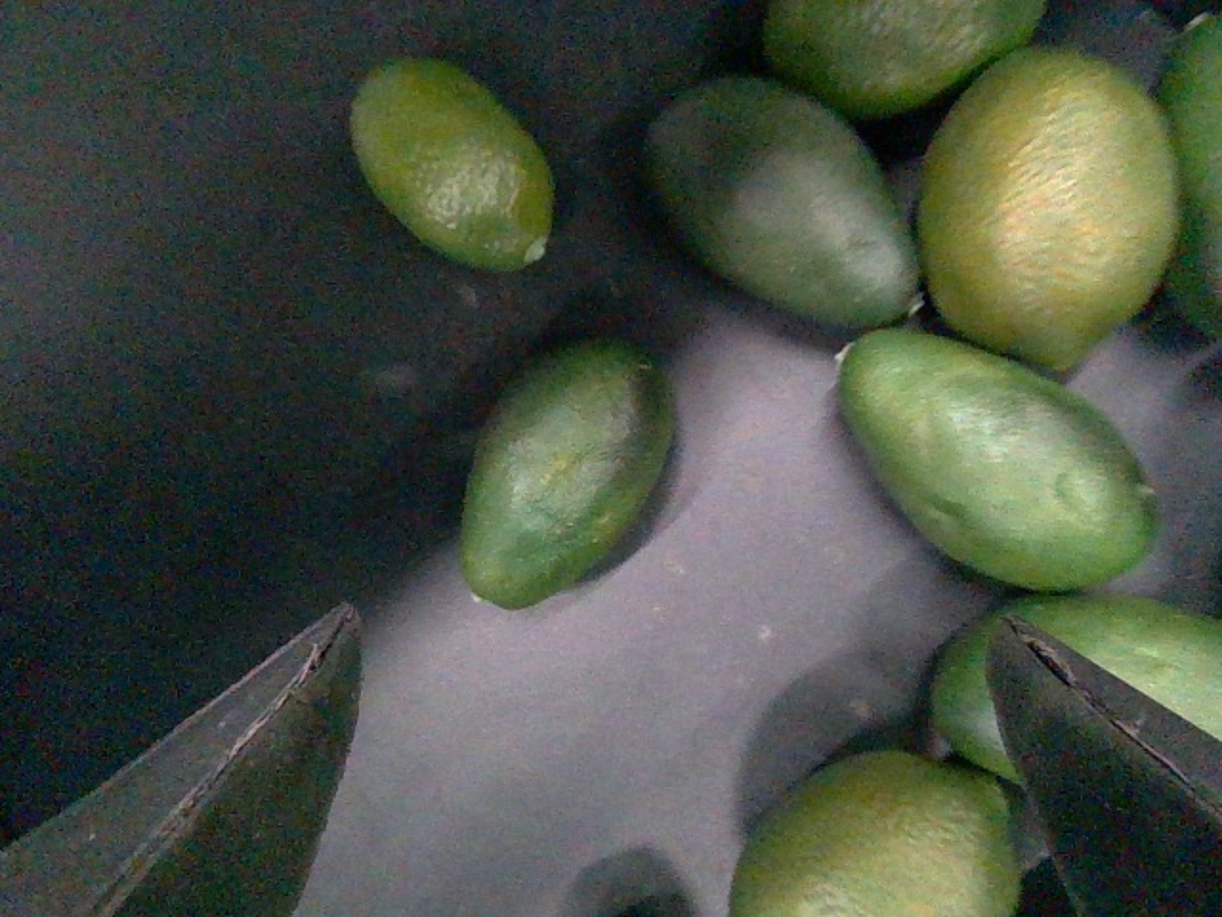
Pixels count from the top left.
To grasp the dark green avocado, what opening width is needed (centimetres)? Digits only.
5.7
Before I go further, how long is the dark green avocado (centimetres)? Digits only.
9.2
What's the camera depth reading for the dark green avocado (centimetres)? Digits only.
22.5
